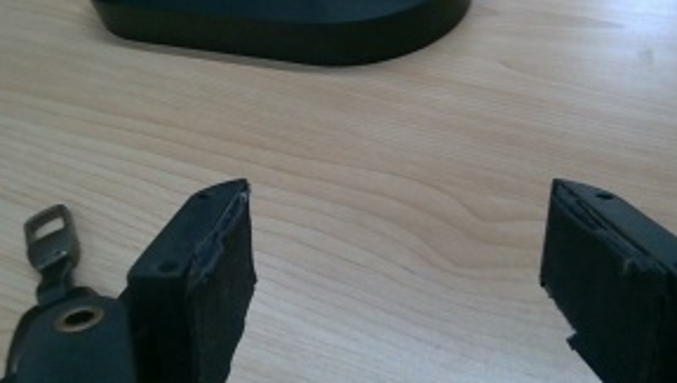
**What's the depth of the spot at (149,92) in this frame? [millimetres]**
319 millimetres

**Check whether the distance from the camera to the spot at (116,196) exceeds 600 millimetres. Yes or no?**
No

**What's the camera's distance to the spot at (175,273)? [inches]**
2.7 inches

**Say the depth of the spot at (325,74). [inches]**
11.9 inches

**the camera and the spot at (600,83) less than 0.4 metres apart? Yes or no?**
Yes

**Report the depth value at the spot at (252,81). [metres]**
0.310 metres

